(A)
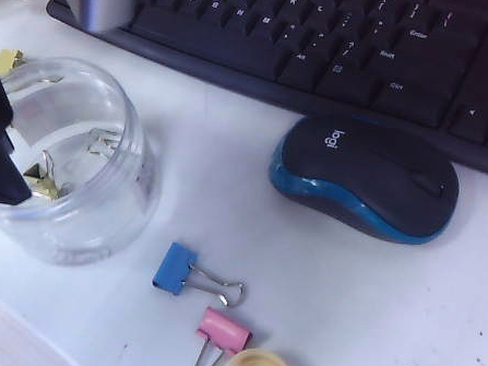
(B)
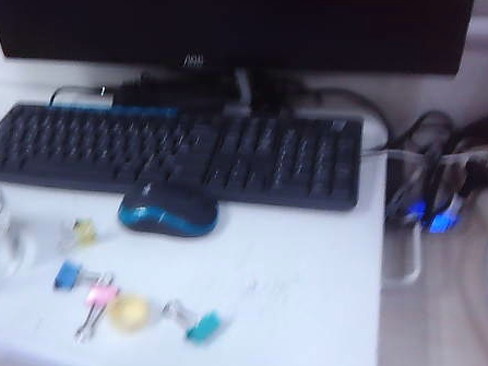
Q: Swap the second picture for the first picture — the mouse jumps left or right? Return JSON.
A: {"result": "right"}
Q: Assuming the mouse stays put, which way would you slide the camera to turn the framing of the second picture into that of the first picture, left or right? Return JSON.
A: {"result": "left"}
